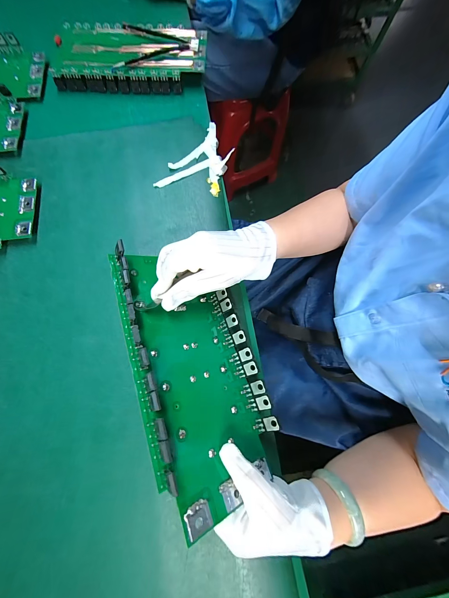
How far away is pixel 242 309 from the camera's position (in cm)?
35.9

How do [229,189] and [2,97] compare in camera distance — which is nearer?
[2,97]

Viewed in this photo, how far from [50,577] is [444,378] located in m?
0.460

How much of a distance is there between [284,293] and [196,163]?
11.07 inches

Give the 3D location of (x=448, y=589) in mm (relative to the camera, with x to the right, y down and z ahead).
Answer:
(319, 419, 394)

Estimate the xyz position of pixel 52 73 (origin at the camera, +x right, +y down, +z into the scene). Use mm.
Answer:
(-321, -418, 414)

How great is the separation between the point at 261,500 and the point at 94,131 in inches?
23.67

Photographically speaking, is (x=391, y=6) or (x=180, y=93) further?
(x=391, y=6)

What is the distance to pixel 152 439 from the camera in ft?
0.732

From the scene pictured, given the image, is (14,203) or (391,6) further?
(391,6)

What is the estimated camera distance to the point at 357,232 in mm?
340

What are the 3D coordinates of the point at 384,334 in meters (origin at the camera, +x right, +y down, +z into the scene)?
(0.181, 0.040, 0.301)

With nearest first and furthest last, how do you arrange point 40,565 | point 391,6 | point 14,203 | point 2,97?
point 40,565
point 14,203
point 2,97
point 391,6

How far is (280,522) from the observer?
0.240 metres

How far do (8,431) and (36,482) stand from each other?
72 millimetres

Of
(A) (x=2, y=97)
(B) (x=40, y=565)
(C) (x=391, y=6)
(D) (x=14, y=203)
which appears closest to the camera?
(B) (x=40, y=565)

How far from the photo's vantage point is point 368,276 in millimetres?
309

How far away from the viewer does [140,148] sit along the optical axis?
423 mm

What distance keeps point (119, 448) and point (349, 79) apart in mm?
1901

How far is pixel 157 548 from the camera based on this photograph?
0.280 metres

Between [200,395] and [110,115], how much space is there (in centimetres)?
51.9

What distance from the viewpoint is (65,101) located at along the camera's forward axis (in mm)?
436

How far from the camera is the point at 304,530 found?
0.821 feet
